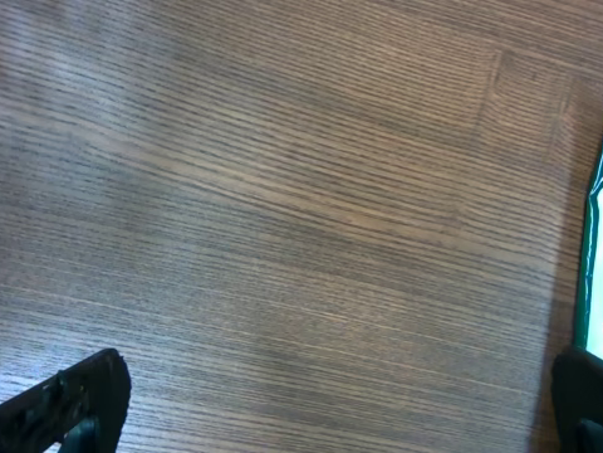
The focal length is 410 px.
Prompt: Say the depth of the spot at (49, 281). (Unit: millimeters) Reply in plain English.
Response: The distance between the lens and the spot at (49, 281) is 176 millimeters.

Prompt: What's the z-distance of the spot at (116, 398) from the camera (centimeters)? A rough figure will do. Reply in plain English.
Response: The range from the camera to the spot at (116, 398) is 9 centimeters.

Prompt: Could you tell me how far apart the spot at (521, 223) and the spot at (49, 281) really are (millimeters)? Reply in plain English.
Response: From the spot at (521, 223) to the spot at (49, 281) it is 205 millimeters.

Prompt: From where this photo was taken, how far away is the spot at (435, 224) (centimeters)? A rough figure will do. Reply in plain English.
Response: The distance between the lens and the spot at (435, 224) is 18 centimeters.

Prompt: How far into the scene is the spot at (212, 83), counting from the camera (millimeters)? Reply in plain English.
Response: Seen from the camera, the spot at (212, 83) lies at a depth of 177 millimeters.

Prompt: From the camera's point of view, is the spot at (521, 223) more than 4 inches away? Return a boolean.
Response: true

